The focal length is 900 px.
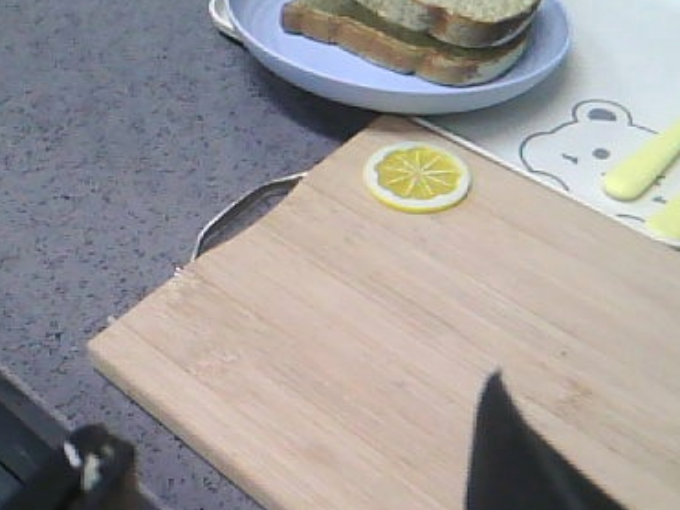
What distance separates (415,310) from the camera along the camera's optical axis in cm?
43.7

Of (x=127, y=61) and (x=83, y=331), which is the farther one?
(x=127, y=61)

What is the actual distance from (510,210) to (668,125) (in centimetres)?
14.5

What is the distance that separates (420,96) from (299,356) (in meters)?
0.184

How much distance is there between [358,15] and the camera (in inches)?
22.45

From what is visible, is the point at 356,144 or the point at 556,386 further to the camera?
the point at 356,144

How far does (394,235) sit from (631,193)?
0.141 meters

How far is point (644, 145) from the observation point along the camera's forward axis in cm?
54.2

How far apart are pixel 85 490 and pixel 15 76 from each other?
54.5 cm

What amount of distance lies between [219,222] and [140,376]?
117 mm

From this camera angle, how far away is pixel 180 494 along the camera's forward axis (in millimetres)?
381

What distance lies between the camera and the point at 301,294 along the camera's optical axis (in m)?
0.441

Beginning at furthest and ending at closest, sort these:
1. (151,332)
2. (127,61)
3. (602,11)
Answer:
1. (602,11)
2. (127,61)
3. (151,332)

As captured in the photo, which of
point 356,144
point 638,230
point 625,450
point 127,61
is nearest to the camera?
point 625,450

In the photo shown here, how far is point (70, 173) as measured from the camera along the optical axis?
0.520m

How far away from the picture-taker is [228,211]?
0.497 m

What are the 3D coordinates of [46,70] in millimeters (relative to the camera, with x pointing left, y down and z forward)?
(196, -123, 590)

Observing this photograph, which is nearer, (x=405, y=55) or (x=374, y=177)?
(x=374, y=177)

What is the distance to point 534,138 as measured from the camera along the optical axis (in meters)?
0.556

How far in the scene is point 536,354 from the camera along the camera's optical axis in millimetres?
422

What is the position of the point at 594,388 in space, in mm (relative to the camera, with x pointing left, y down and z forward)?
(-112, 59, 410)

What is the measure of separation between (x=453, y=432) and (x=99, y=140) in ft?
0.939

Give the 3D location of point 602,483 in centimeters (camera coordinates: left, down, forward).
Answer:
(-10.5, 9.2, 37.7)
